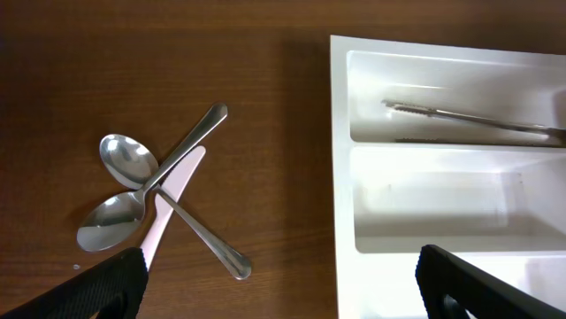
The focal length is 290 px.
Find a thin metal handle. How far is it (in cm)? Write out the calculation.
Pixel: (236, 262)
Opposite edges: (162, 189), (248, 275)
Size in the image = sqrt((248 - 162)^2 + (275 - 189)^2) = 122 px
True size: about 12.2 cm
Distance from the camera = focal length * true size / size in the image = 290 * 12.2 / 122 = 29.0 cm
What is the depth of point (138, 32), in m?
0.328
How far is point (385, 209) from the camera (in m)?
0.312
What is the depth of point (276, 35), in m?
0.346
